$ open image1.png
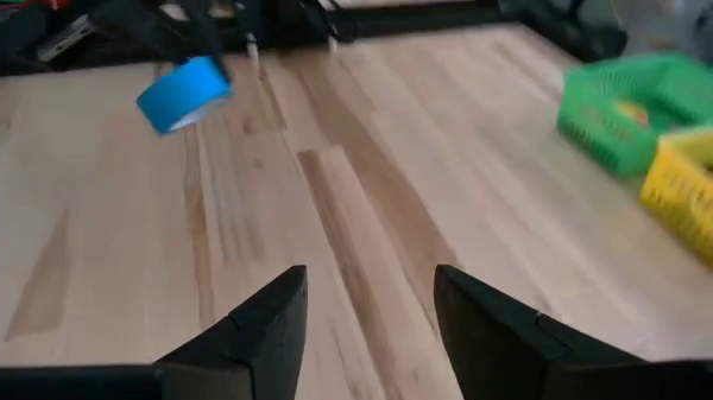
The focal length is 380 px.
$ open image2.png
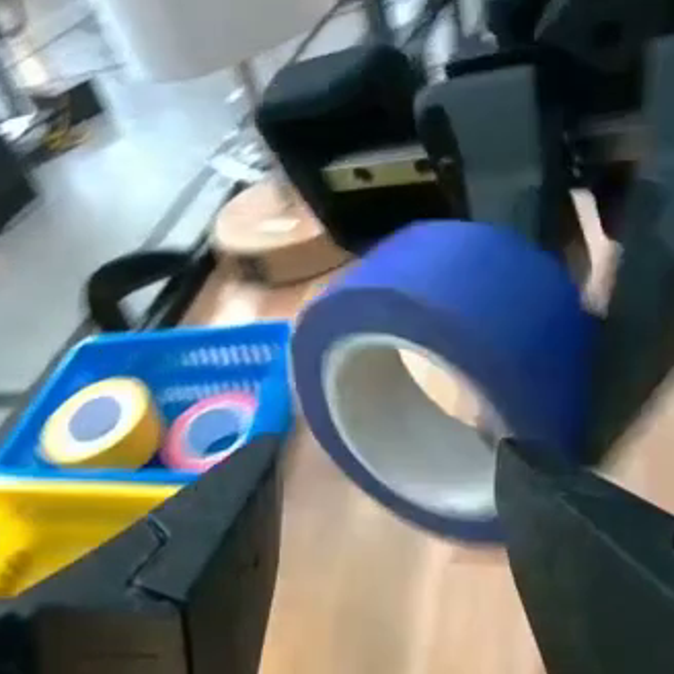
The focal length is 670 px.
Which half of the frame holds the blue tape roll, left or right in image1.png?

Left.

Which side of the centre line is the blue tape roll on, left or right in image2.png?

Right.

